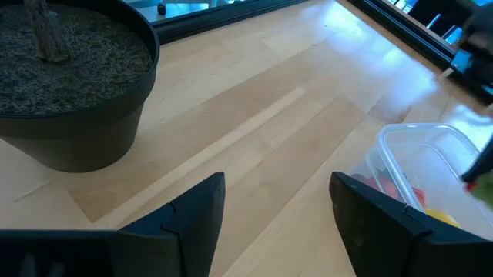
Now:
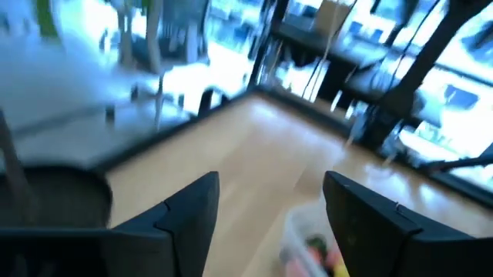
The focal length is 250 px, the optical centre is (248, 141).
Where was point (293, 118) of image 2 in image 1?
[376, 32]
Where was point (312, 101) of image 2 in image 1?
[406, 11]
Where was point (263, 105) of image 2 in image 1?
[341, 11]
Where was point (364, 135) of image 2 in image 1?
[469, 68]
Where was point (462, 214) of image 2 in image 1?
out of view
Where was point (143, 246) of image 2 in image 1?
on the gripper
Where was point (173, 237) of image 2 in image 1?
on the gripper
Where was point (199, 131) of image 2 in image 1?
[261, 23]
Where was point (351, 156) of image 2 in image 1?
[444, 91]
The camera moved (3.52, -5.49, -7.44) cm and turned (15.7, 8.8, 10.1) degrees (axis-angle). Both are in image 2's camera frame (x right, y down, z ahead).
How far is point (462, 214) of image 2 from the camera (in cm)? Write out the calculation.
Match in image 1: out of view, so can't triangulate
Depth ≈ 55.8 cm
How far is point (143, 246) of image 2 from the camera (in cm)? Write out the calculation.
Match in image 1: it moves with the camera, so can't triangulate
Depth ≈ 4.7 cm
